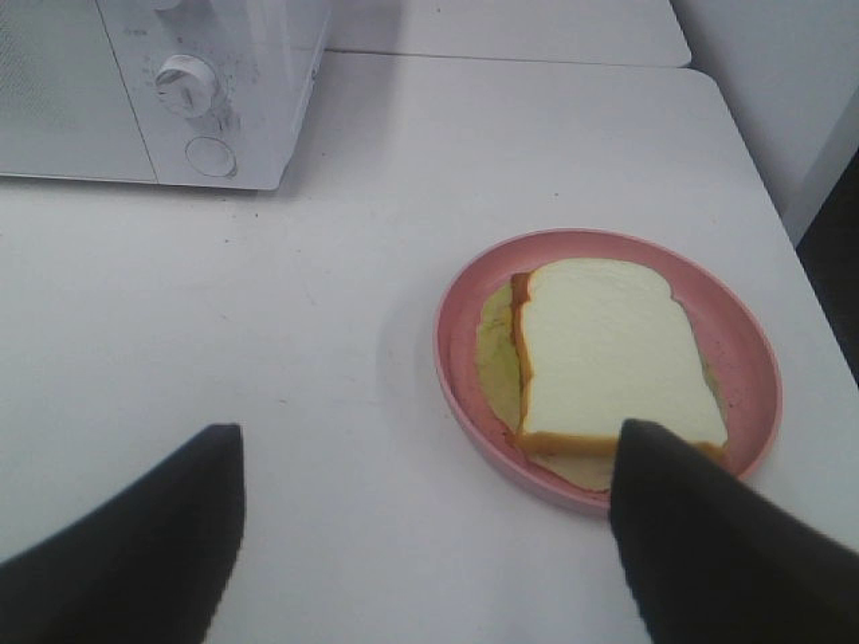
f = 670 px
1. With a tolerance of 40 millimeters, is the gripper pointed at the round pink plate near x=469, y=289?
Nope
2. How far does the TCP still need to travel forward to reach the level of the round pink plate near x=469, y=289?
The gripper's remaining advance to be level with the round pink plate near x=469, y=289 is 319 millimeters.
